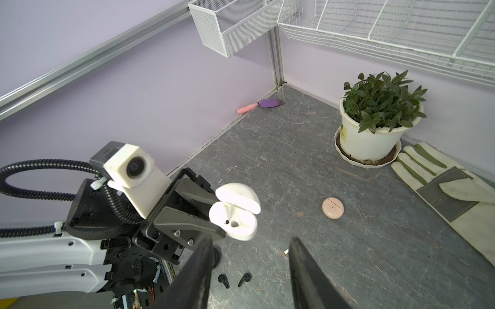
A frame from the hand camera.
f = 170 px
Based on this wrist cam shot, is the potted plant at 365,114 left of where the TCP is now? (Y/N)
N
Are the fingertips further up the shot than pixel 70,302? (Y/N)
Y
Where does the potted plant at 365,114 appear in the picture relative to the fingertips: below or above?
above
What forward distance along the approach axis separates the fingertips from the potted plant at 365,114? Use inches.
11.4 in
